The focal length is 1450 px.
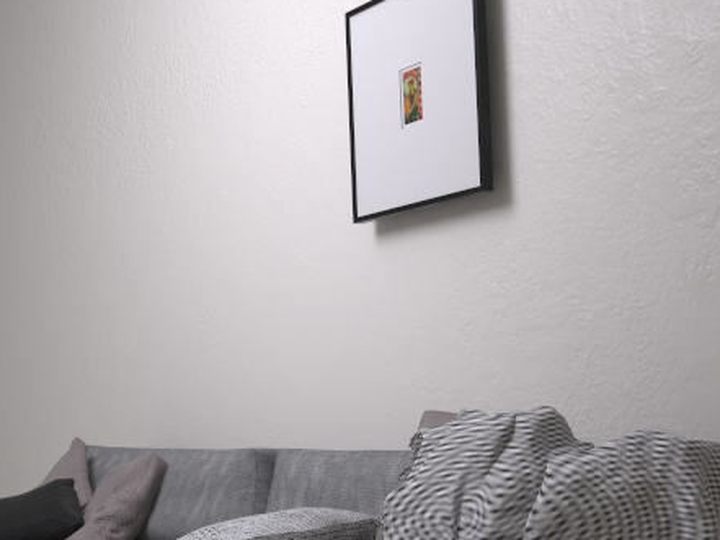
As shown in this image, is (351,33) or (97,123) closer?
(351,33)

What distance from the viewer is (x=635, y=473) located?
2.61 metres

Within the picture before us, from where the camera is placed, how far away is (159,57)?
5177mm

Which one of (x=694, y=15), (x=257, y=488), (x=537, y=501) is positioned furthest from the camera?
(x=257, y=488)

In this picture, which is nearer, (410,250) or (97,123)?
(410,250)

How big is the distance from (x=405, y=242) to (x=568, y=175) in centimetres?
66

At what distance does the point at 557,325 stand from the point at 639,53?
2.06 feet

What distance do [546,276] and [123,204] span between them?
2.47m

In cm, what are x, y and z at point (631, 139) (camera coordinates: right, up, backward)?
(57, 27, -314)

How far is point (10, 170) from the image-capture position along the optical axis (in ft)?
21.5

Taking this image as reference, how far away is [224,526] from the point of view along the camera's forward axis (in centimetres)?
316

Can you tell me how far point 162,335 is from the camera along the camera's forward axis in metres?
5.12

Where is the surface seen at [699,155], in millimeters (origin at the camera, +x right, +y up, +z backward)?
(675, 226, -2975)

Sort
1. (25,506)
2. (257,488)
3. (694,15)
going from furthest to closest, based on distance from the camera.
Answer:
(25,506) → (257,488) → (694,15)

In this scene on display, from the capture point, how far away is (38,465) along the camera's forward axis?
6196mm

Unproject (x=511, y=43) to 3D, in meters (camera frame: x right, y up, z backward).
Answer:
(0.35, 0.53, -3.49)

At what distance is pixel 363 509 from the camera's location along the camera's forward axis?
131 inches

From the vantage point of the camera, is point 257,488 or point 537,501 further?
point 257,488

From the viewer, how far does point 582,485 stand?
2588 millimetres

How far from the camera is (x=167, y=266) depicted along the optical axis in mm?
5095

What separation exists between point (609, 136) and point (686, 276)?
38 centimetres

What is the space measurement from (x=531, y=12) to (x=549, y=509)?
134cm

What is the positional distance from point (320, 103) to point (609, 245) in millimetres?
1296
